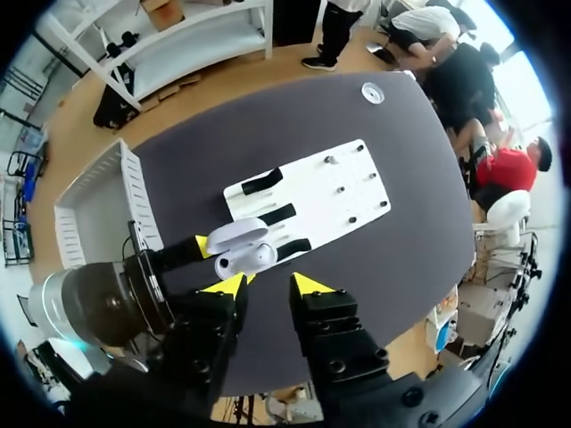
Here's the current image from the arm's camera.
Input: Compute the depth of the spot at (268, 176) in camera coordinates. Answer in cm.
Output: It's about 30.5 centimetres away.
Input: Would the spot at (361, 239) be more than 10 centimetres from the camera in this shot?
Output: Yes
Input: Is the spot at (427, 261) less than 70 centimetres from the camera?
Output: Yes
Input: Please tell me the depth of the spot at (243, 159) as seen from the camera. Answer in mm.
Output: I'd say 339 millimetres.
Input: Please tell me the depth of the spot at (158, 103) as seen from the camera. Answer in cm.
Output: Its depth is about 107.7 centimetres.
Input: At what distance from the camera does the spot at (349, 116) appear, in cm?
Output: Depth: 35.7 centimetres.
